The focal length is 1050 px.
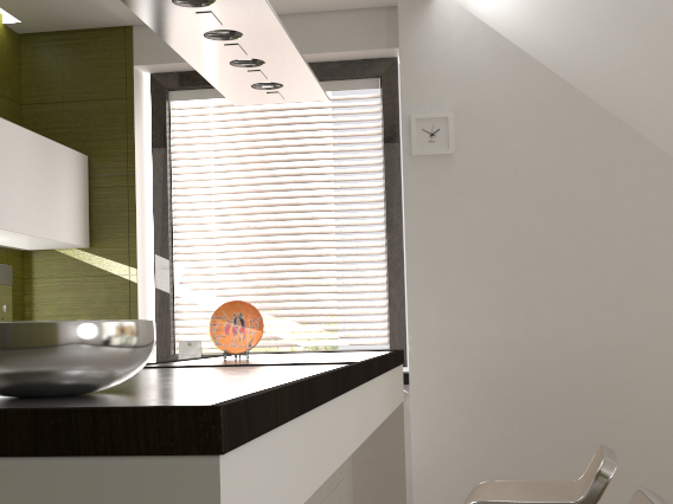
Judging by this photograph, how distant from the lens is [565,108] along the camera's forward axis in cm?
454

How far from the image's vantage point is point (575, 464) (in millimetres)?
4429

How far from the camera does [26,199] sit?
4197mm

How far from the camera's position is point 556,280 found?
449 centimetres

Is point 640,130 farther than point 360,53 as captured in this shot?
No

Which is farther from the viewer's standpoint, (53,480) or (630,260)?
(630,260)

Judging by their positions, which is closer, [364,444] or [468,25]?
[364,444]

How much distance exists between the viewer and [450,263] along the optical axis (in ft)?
14.9

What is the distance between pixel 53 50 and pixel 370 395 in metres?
2.96

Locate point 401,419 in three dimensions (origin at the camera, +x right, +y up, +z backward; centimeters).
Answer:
(25, -64, -400)

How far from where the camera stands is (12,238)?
432 centimetres

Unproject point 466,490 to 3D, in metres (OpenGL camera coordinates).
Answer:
(0.55, -1.02, -4.48)

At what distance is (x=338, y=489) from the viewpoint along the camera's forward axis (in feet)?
11.8

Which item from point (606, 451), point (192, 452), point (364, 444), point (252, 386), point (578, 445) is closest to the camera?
point (192, 452)

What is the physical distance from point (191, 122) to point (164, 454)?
405cm

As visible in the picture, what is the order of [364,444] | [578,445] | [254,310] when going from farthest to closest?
[578,445], [364,444], [254,310]

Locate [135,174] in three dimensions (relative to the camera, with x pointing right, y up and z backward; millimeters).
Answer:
(-936, 361, -4886)

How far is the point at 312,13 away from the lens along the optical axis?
483 cm

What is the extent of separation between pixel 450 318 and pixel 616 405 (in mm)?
778

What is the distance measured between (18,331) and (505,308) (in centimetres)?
336

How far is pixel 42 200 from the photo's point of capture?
4349 mm

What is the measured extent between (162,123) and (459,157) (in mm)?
1456

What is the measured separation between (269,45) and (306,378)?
133 centimetres
